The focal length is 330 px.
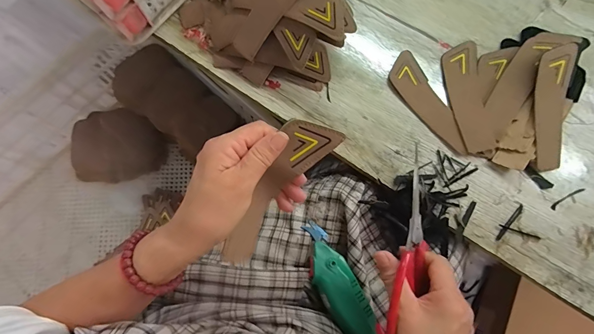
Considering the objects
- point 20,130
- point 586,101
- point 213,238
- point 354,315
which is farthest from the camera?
point 20,130

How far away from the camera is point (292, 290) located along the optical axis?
402 mm

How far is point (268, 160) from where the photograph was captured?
26.8 cm

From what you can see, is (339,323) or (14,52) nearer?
(339,323)

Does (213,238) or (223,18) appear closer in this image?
(213,238)

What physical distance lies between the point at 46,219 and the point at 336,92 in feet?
2.410

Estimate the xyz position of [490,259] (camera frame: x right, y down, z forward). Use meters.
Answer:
(0.538, 0.257, 0.918)

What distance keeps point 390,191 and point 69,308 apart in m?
0.350

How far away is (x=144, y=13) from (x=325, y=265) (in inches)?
16.37

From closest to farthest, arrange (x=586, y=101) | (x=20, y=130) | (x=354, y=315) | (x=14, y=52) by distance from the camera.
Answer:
(x=354, y=315)
(x=586, y=101)
(x=20, y=130)
(x=14, y=52)

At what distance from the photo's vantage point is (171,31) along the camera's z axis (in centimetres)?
47.5

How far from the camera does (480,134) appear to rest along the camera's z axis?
43.1 centimetres

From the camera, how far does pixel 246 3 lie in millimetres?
419

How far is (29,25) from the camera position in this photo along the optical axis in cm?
123.2

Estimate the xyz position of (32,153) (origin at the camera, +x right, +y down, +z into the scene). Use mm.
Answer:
(-587, -31, 732)

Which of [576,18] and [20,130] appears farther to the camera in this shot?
[20,130]

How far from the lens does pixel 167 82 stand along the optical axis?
747 millimetres

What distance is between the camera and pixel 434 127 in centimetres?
44.2

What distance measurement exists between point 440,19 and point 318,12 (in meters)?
0.210

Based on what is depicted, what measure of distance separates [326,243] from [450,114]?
239mm

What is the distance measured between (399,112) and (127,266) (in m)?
0.364

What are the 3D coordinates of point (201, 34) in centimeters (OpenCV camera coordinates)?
(-13.8, -19.2, 47.7)

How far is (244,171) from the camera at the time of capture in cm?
25.2
